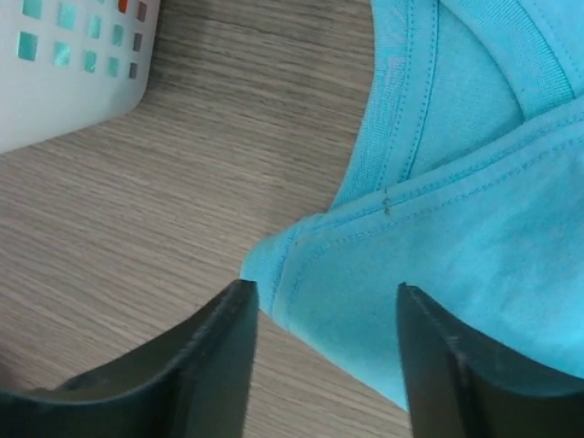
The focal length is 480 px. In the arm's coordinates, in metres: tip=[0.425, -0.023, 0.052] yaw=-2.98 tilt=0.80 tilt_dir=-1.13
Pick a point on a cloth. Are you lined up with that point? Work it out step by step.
Cloth: at (543, 199)
Spot straight below the gripper: (342, 279)
Gap right in the image ≈ 0.067 m
Gap up in the image ≈ 0.030 m
Image right, in the arm's axes = (cos(yaw), sin(yaw)) = (cos(-2.98), sin(-2.98)) = (-0.987, -0.161)
Image up, in the arm's axes = (-sin(yaw), cos(yaw)) = (0.161, -0.987)
Move = gap right · image right + gap up · image up = 0.067 · (-0.987, -0.161) + 0.030 · (0.161, -0.987) = (-0.061, -0.040) m
Target = tip + move = (0.425, -0.023) + (-0.061, -0.040) = (0.364, -0.063) m
Length of the move = √((-0.061)² + (-0.040)²) = 0.073 m
Lined up (within 0.02 m)? 0.073 ≥ 0.02, so no
